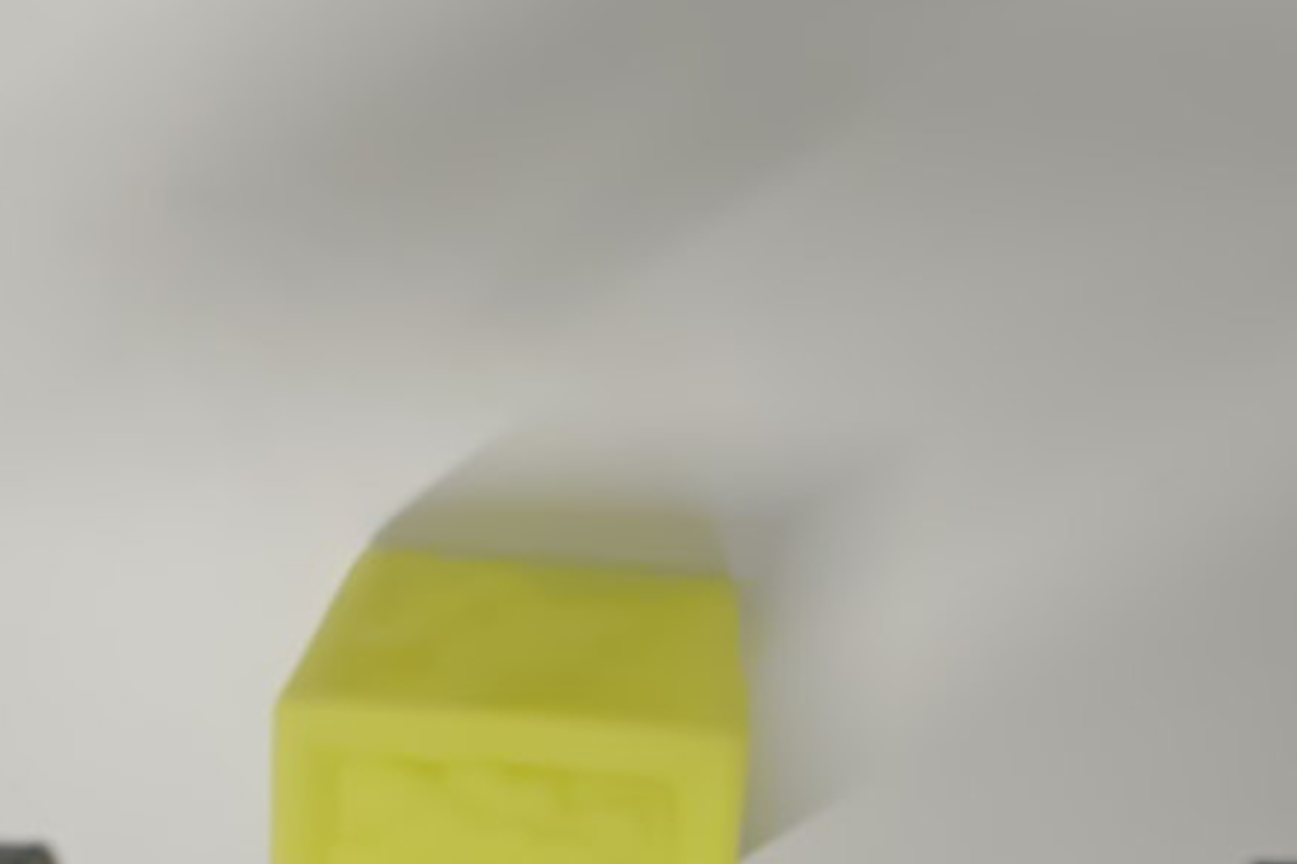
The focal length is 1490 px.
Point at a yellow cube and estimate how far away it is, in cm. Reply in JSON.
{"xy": [511, 750], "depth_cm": 17.5}
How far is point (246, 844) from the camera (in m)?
0.234
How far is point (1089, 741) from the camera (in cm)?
22.7
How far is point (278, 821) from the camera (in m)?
0.178
